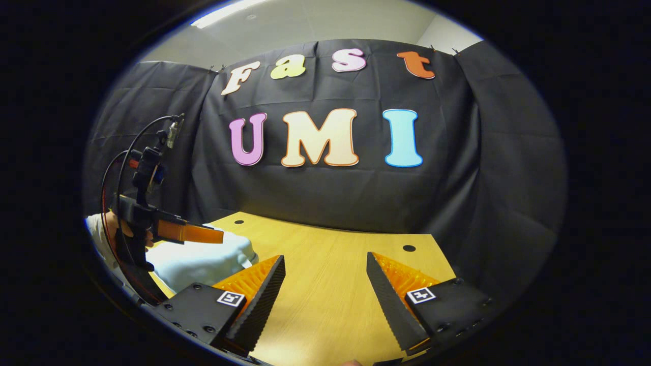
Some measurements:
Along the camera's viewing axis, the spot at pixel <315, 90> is 70.6 cm out.
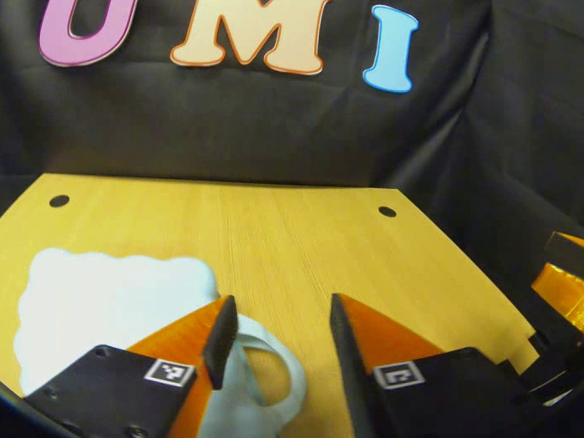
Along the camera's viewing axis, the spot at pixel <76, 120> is 44.9 cm out.
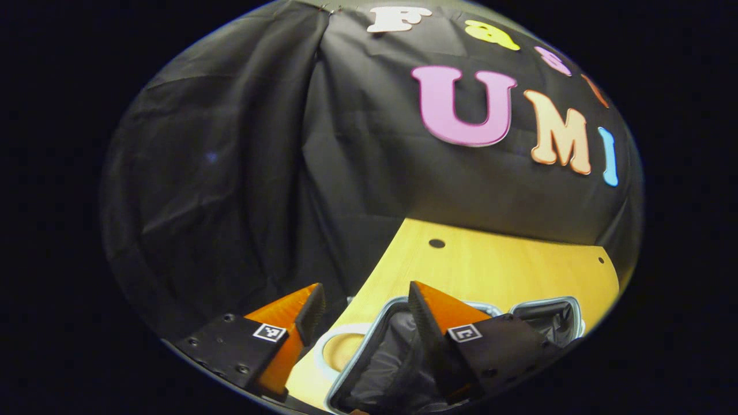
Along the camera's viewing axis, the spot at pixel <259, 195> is 54.3 cm out.
